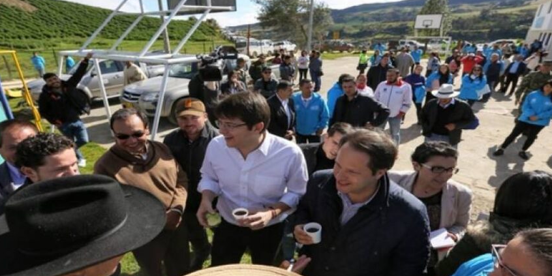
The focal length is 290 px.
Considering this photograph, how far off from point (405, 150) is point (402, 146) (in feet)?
0.95

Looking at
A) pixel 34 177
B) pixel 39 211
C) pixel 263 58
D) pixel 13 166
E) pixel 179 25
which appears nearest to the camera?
pixel 39 211

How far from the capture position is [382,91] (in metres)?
6.54

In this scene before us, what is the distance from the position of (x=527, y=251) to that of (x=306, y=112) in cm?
429

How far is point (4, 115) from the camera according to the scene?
16.0 ft

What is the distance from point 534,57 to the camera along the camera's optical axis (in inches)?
531

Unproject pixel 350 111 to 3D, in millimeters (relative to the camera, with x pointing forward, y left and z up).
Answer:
(5236, -1314, 481)

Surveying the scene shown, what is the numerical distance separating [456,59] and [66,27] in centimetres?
4691

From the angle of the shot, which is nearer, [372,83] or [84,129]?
[84,129]

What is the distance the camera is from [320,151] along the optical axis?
3.14m

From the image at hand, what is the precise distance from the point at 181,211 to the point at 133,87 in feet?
23.9

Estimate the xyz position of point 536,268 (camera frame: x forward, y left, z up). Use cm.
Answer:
(114, -94, -47)

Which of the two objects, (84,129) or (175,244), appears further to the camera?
(84,129)

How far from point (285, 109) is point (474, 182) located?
3.75 m

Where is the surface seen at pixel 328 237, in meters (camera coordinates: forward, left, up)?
(1.92, -0.33, -0.64)

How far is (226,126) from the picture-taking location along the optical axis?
2116 mm

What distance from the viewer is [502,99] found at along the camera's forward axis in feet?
40.3

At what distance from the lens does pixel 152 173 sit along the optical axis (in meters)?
2.35

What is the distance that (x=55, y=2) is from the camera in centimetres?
4617

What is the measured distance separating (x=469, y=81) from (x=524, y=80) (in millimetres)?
1922

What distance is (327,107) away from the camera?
17.7 ft

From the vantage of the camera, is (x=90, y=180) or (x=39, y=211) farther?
(x=90, y=180)

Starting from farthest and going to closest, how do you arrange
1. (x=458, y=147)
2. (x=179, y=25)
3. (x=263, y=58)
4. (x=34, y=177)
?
(x=179, y=25) > (x=263, y=58) > (x=458, y=147) > (x=34, y=177)
